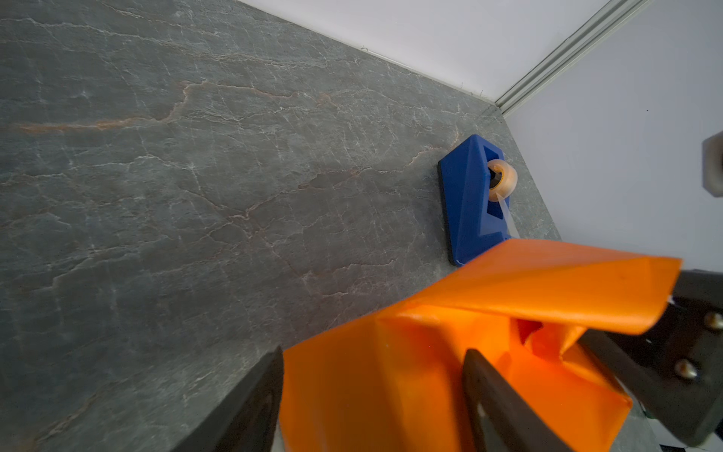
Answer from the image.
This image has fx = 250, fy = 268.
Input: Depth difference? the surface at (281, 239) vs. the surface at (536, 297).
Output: Around 0.131 m.
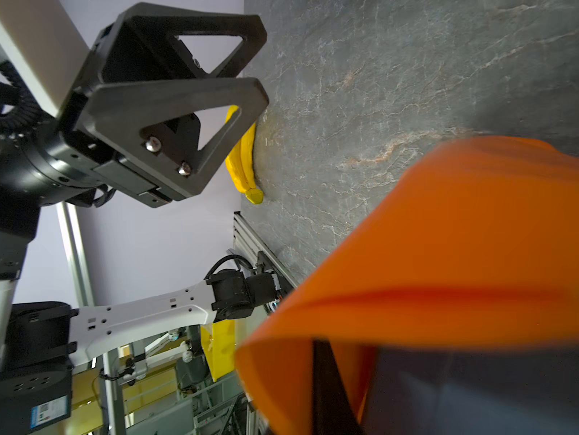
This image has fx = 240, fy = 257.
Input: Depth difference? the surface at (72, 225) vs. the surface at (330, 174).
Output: Around 0.246 m.
